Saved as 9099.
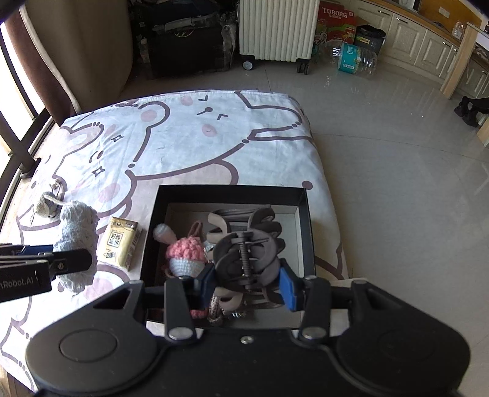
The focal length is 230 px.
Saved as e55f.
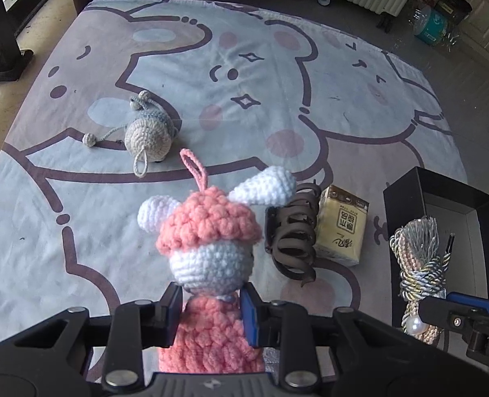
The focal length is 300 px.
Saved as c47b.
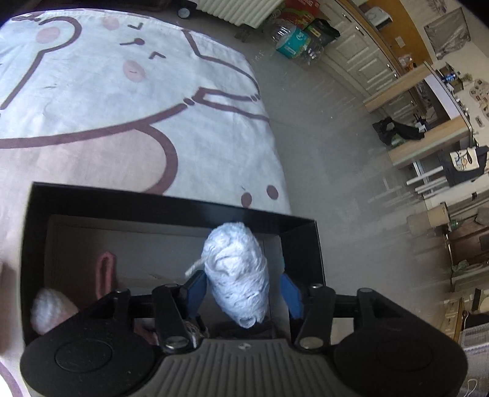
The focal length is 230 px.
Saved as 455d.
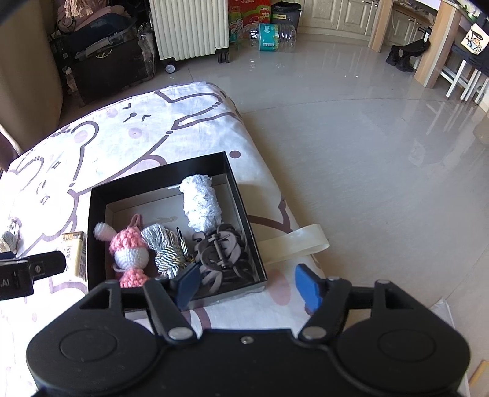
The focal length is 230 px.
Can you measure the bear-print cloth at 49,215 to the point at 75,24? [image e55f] 13.2 in
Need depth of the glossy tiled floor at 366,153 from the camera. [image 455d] 25.5 in
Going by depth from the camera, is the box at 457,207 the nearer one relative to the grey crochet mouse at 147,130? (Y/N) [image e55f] N
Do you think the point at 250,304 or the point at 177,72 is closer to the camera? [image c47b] the point at 250,304
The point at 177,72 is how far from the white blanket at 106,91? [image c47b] 4.3 in
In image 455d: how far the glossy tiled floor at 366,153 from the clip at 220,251 24.7 in
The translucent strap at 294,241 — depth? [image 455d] 11.6 in
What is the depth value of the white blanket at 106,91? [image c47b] 6.0 in
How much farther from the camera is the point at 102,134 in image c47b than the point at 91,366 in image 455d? 4.6 in
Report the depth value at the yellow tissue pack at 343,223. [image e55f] 12.5 in
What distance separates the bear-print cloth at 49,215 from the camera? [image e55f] 10.6 in
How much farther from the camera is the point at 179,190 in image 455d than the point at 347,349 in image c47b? 10.2 in
